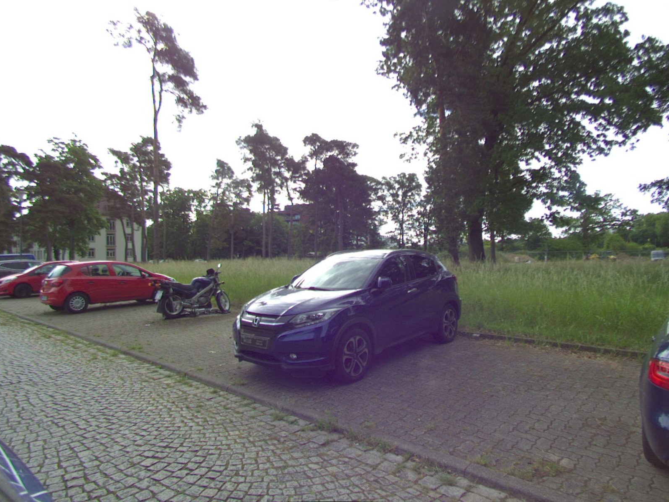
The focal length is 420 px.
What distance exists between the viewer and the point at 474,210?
27925 mm

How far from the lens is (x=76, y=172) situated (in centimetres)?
5852

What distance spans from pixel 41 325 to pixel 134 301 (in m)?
3.02

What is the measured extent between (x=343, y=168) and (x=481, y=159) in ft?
127

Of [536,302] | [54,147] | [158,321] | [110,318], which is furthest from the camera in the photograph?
[54,147]

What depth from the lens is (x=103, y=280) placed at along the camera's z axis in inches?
495

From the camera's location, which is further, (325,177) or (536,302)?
(325,177)

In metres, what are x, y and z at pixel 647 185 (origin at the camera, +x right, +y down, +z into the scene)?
(13.48, -2.74, 17.88)

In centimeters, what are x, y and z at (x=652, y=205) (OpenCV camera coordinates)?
(1388, -194, 1814)

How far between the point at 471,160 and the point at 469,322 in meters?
18.8

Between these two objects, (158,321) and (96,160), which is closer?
(158,321)

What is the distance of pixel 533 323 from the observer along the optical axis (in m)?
7.38

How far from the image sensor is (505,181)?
3010 centimetres

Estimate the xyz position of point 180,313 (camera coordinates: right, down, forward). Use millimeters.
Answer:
(-3806, 1512, 10319)

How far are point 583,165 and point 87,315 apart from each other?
89.2 feet

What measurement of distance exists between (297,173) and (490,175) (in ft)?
117

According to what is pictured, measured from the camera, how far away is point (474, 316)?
26.8 ft

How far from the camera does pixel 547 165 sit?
1076 inches

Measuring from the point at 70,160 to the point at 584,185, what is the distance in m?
72.8

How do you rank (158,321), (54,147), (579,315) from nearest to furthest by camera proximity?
(579,315), (158,321), (54,147)

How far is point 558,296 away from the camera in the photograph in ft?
26.6

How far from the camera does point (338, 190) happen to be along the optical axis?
6293 centimetres

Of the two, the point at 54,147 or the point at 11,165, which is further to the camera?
the point at 54,147
